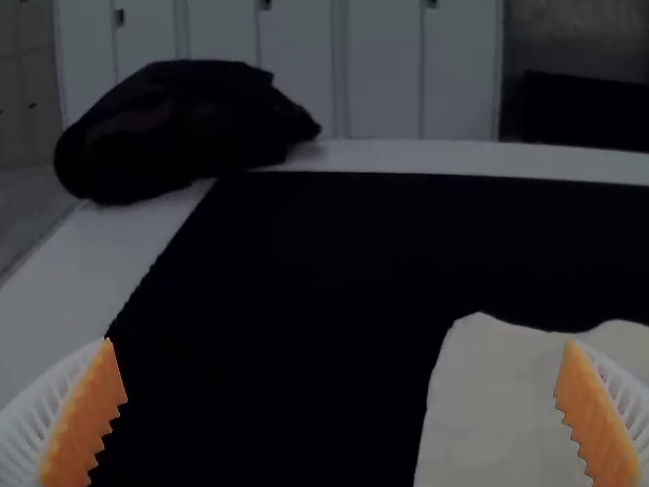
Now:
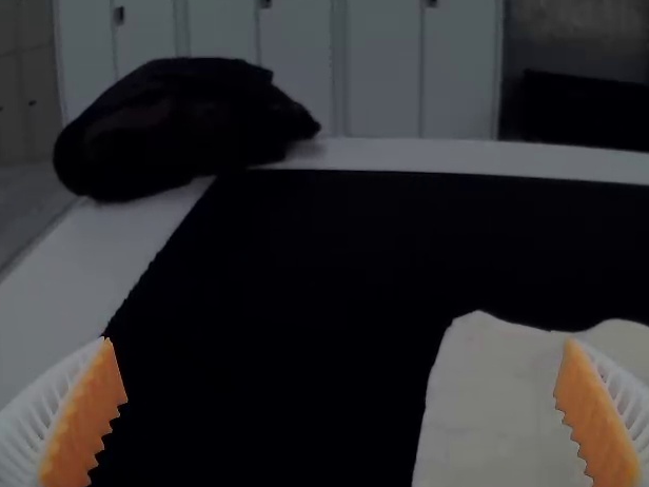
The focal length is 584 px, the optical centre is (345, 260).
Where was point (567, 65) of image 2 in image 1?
[567, 66]
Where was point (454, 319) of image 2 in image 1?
[455, 321]
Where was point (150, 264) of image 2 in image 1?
[151, 266]
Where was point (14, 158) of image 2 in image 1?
[14, 161]
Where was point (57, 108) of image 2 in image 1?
[57, 109]
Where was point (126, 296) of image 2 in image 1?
[128, 299]
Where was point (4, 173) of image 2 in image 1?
[5, 175]
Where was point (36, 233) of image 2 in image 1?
[37, 236]
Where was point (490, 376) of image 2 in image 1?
[491, 378]
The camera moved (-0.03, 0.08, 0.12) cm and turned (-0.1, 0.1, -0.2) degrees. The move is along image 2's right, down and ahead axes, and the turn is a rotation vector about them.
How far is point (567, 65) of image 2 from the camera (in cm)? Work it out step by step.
Match in image 1: (567, 66)
Lens distortion: too large to triangulate
Depth ~ 349.7 cm
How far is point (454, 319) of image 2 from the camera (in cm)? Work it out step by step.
Match in image 1: (455, 321)
Lens distortion: small
Corrected for the turn = (455, 321) rotated by (0.1, -0.1, 0.2) degrees = (454, 320)
Disparity in y = 320 - 319 = 1 px, too small to triangulate
Depth ~ 49.7 cm
